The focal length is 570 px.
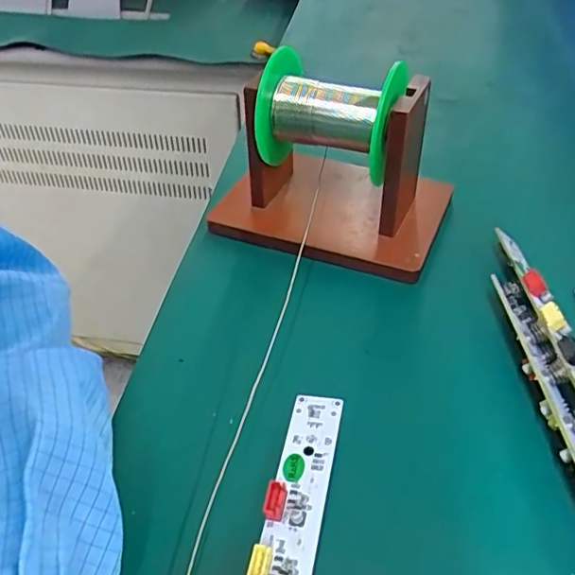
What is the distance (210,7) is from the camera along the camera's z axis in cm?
93.6

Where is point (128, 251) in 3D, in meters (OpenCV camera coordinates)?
(-0.280, -0.064, 1.003)

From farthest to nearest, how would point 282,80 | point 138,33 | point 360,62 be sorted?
point 138,33 → point 360,62 → point 282,80

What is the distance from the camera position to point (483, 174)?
0.601m

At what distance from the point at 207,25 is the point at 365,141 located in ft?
2.422

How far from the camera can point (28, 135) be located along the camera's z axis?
86.3cm

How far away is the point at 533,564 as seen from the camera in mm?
215

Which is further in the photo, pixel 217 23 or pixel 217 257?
pixel 217 23

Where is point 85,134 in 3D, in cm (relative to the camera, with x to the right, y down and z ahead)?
(-29.9, -22.6, 84.5)

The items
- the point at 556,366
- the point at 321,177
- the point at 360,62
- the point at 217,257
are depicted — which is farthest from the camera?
the point at 360,62

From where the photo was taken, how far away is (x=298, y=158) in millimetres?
431

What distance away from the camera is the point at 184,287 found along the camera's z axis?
351 mm

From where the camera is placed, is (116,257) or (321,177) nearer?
(321,177)

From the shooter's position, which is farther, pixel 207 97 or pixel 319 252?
pixel 207 97

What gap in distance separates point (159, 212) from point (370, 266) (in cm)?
64.9

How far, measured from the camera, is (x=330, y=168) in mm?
408

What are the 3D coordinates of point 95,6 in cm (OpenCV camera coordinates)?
(-29.2, -42.6, 86.5)

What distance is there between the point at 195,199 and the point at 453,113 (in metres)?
0.440

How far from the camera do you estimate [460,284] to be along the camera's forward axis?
1.083ft

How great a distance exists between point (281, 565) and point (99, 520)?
6.6cm

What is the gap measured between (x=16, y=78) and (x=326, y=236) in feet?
2.146

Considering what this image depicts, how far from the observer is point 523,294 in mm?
298

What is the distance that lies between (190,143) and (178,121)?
0.121ft
